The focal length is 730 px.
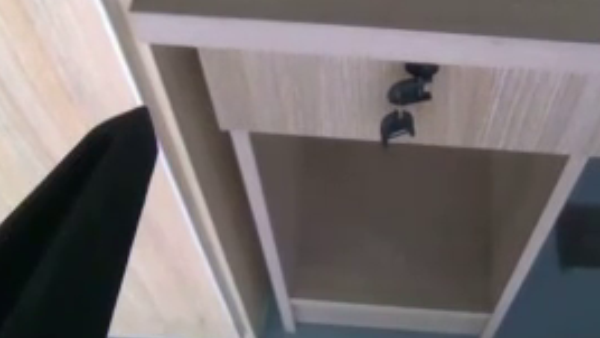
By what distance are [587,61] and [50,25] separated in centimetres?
32.2

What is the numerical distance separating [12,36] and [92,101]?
71mm

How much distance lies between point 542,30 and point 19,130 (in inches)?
14.87

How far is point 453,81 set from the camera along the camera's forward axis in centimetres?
48.9

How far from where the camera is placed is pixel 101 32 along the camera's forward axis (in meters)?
0.456

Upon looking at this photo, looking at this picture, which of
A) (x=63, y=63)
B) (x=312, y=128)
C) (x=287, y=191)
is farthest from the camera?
(x=287, y=191)

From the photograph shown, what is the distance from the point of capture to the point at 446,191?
3.334 feet

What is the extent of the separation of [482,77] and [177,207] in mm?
294

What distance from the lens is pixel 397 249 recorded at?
98.2 centimetres

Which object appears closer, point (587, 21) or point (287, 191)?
point (587, 21)

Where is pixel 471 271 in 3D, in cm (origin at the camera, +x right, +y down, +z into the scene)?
(22.9, 13.6, 96.2)

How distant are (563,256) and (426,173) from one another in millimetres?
277

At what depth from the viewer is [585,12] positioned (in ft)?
1.432

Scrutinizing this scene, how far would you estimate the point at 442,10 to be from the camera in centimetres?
44.1

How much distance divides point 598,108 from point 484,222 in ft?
1.655

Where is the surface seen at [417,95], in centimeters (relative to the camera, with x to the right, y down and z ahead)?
(7.9, -4.8, 48.2)

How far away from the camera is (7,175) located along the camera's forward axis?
0.629m

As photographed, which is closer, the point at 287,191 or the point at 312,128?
the point at 312,128

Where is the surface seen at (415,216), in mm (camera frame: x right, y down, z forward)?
(161, 65, 1002)

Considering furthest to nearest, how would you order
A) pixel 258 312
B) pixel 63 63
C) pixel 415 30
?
pixel 258 312 > pixel 63 63 > pixel 415 30

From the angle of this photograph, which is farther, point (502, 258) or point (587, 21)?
point (502, 258)

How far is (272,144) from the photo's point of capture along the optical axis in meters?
0.721

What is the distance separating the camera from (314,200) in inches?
40.24
